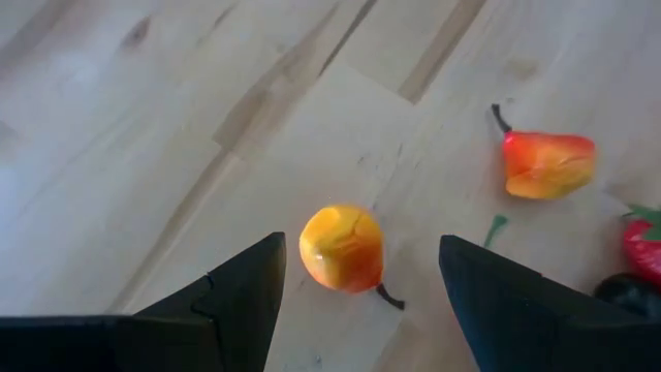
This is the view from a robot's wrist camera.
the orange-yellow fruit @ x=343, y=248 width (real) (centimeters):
3.1
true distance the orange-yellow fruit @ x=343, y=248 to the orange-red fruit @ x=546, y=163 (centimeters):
7.9
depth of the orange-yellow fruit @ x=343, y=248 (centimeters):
11.5
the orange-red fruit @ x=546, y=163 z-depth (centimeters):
11.9
